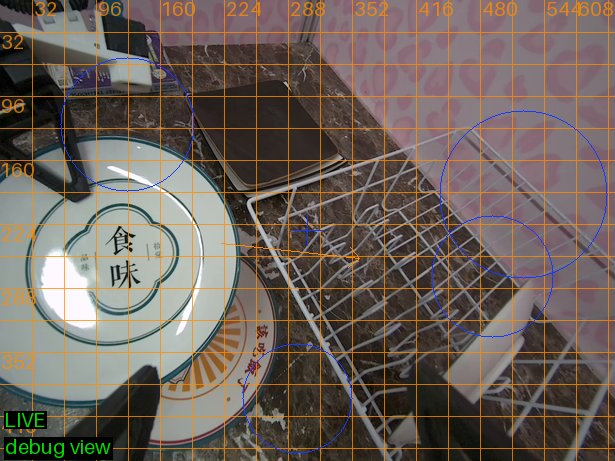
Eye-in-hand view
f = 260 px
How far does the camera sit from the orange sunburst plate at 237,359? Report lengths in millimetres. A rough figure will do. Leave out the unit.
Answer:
280
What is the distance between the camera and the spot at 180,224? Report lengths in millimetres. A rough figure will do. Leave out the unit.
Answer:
224
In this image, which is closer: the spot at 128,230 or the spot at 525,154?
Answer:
spot at 128,230
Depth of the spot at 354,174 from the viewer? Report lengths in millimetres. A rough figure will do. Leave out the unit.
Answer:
514
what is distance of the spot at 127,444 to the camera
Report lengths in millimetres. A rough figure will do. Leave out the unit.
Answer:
74
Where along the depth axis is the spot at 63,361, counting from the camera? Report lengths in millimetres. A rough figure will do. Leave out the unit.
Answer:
168
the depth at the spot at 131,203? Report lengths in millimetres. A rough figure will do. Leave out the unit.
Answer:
214
